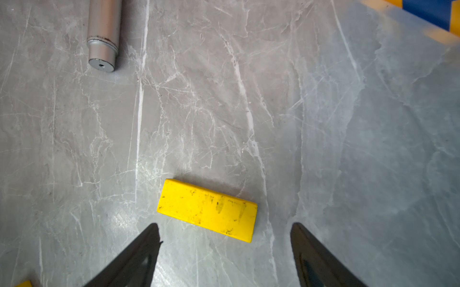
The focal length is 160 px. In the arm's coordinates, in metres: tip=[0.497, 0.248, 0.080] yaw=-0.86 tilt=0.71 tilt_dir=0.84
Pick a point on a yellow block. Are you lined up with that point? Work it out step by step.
Yellow block: pixel (206, 208)
Where the gripper would land if it went straight down: (232, 215)
Error right in the picture ≈ -0.022 m
Error up in the picture ≈ 0.005 m
Picture right, in the arm's axes = (cos(yaw), sin(yaw)) = (cos(-0.86), sin(-0.86)) = (0.652, -0.758)
Picture up, in the arm's axes = (-sin(yaw), cos(yaw)) = (0.758, 0.652)
Move = error right × picture right + error up × picture up = -0.022 × (0.652, -0.758) + 0.005 × (0.758, 0.652) = (-0.011, 0.020) m
New position = tip + move = (0.497, 0.248) + (-0.011, 0.020) = (0.486, 0.268) m
Distance to move = √((-0.011)² + 0.020²) = 0.023 m
Lined up (within 0.02 m)? 0.023 ≥ 0.02, so no
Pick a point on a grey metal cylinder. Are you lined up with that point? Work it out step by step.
Grey metal cylinder: pixel (103, 38)
Where the gripper would land if it went straight down: (232, 215)
Error right in the picture ≈ -0.146 m
Error up in the picture ≈ 0.176 m
Picture right, in the arm's axes = (cos(yaw), sin(yaw)) = (cos(-0.86), sin(-0.86)) = (0.652, -0.758)
Picture up, in the arm's axes = (-sin(yaw), cos(yaw)) = (0.758, 0.652)
Move = error right × picture right + error up × picture up = -0.146 × (0.652, -0.758) + 0.176 × (0.758, 0.652) = (0.038, 0.225) m
New position = tip + move = (0.497, 0.248) + (0.038, 0.225) = (0.535, 0.473) m
Distance to move = √(0.038² + 0.225²) = 0.228 m
Lined up (within 0.02 m)? 0.228 ≥ 0.02, so no
